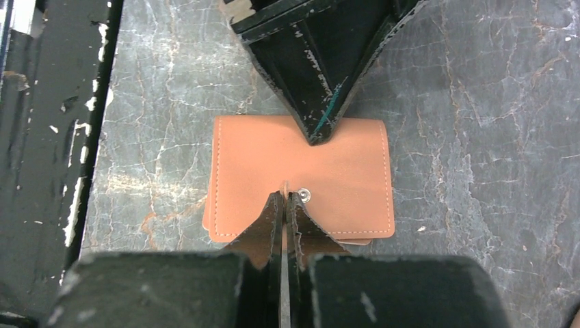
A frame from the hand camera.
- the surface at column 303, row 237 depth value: 0.09m
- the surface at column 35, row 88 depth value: 0.19m
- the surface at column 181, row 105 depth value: 0.19m
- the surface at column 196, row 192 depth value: 0.20m
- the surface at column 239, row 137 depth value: 0.17m
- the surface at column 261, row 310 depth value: 0.06m
